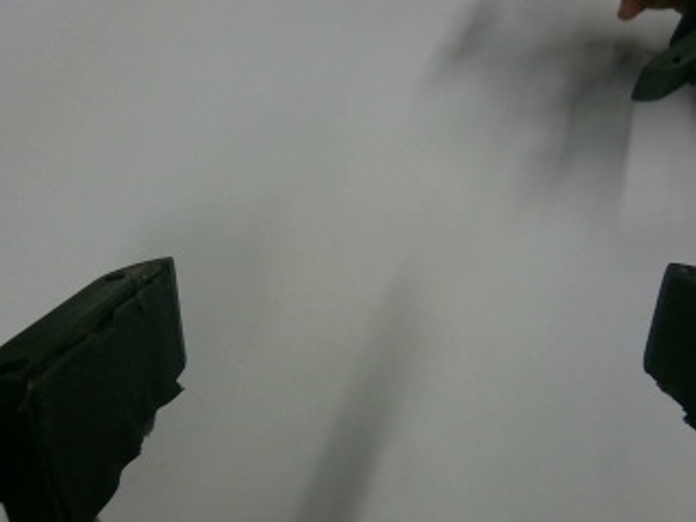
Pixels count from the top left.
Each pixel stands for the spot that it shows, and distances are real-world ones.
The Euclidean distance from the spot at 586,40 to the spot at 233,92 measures 239 mm.
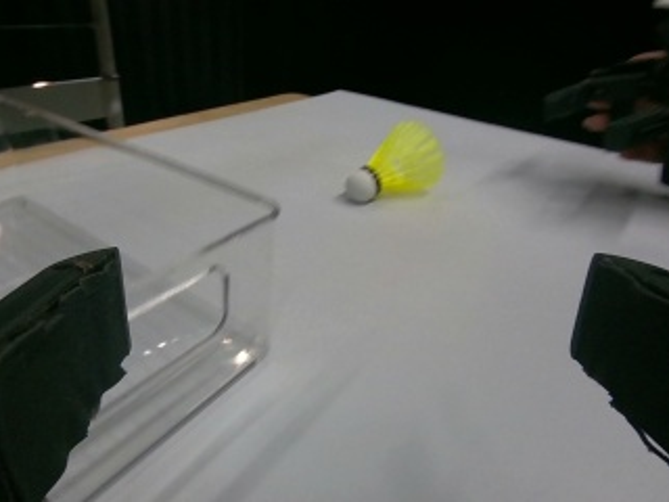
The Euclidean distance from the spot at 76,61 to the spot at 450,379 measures 1705 mm.
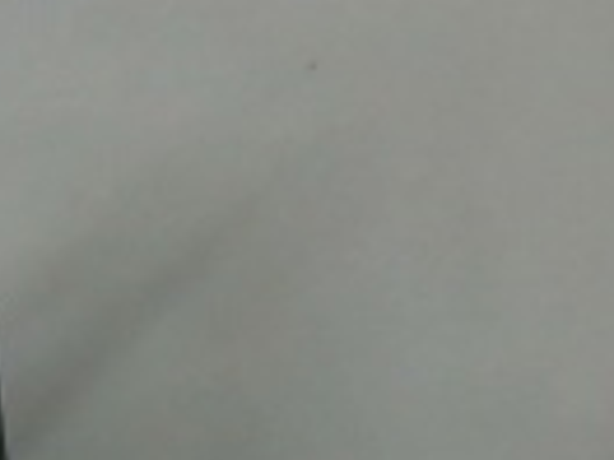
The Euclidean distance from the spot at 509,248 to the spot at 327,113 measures 34 mm.
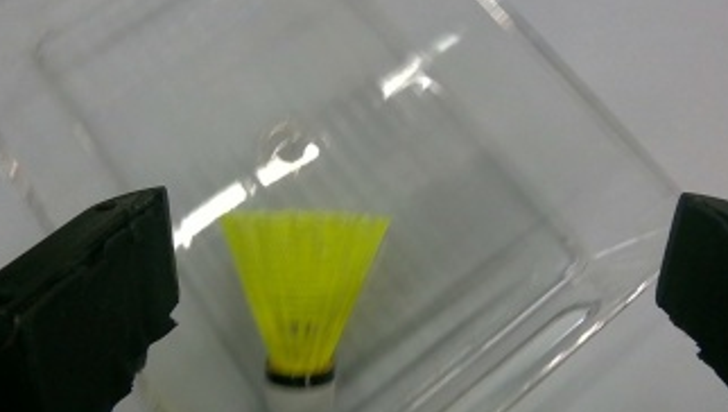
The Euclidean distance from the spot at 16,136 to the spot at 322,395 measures 189 mm.
